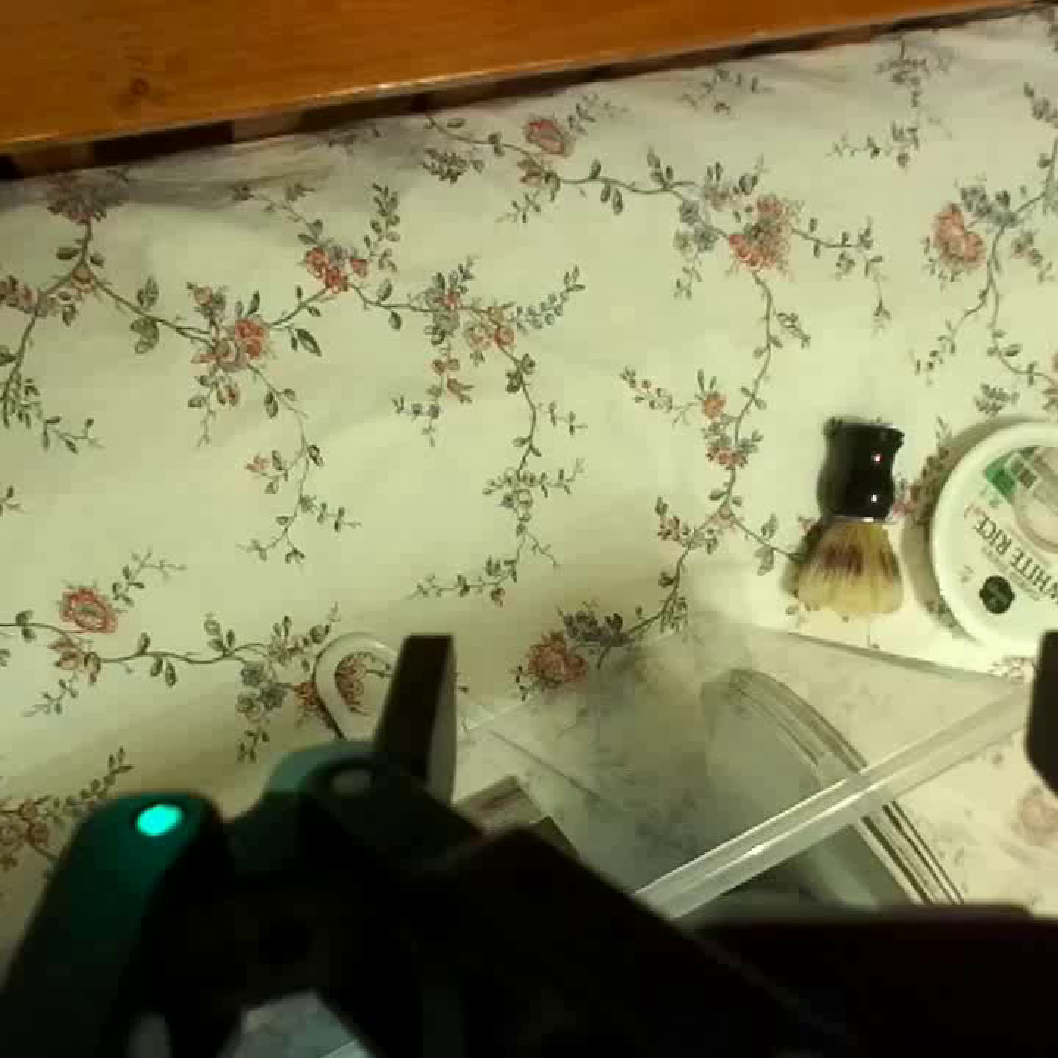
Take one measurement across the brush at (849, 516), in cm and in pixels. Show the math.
Actual size ~ 10.5 cm
Endpoints: (849, 614), (850, 422)
Size in pixels = sqrt((850 - 849)**2 + (614 - 422)**2) = 192 px
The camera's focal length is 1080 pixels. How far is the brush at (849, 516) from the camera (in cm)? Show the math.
Distance = focal length * actual size / size in pixels = 1080 * 10.5 / 192 = 59.1 cm
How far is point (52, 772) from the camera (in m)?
0.51
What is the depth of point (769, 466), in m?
0.59
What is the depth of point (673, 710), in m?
0.59
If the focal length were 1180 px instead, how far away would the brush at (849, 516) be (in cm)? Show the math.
Distance = focal length * actual size / size in pixels = 1180 * 10.5 / 192 = 64.5 cm
